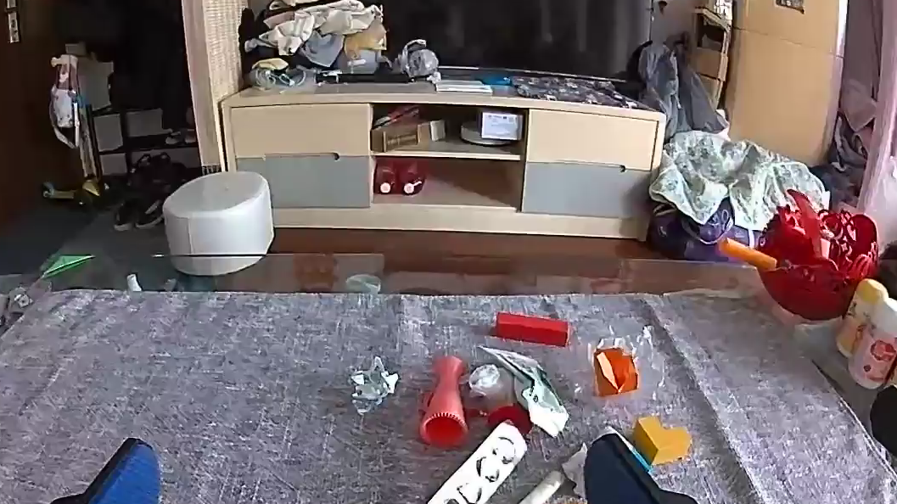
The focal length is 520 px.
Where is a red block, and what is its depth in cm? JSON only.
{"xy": [530, 328], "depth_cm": 53.1}
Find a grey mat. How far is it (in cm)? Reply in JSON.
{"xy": [204, 428], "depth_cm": 43.2}
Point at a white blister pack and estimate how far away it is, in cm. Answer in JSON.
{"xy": [474, 479], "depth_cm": 35.5}
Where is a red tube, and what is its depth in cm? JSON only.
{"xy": [445, 401], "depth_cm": 41.5}
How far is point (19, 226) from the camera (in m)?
1.94
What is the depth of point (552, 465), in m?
0.39
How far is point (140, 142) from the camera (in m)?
1.98
